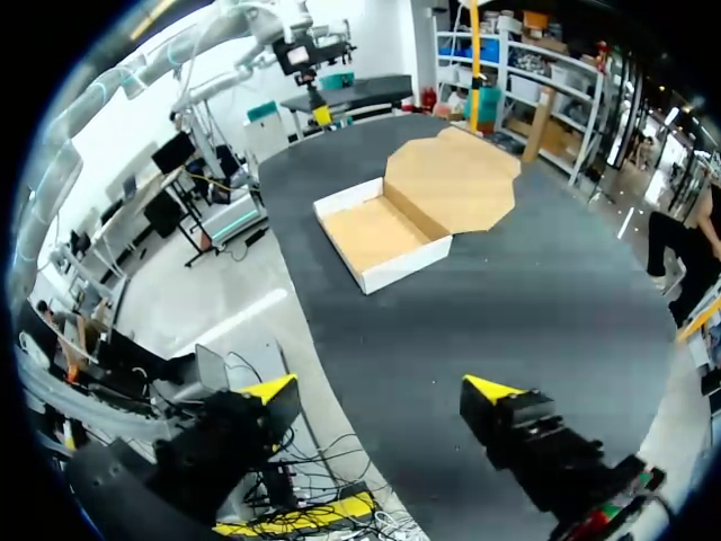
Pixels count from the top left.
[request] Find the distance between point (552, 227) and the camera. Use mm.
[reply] 371 millimetres
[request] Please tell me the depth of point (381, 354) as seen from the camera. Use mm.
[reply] 280 millimetres
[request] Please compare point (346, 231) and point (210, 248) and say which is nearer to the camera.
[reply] point (346, 231)
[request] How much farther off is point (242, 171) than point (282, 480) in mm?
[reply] 902 millimetres
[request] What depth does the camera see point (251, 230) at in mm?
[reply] 1669 millimetres
